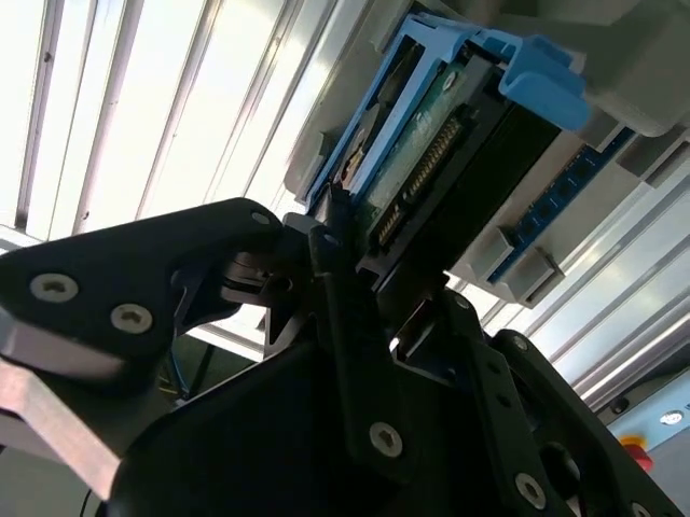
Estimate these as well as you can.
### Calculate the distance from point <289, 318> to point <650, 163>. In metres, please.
0.253 meters or so.

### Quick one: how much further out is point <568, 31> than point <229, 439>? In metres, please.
Point <568, 31> is 0.089 meters farther back.

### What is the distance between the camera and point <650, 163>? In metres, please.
0.253 meters, roughly.

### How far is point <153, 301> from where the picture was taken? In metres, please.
I'd estimate 0.073 meters.

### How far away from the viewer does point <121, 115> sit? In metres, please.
I'd say 0.277 meters.

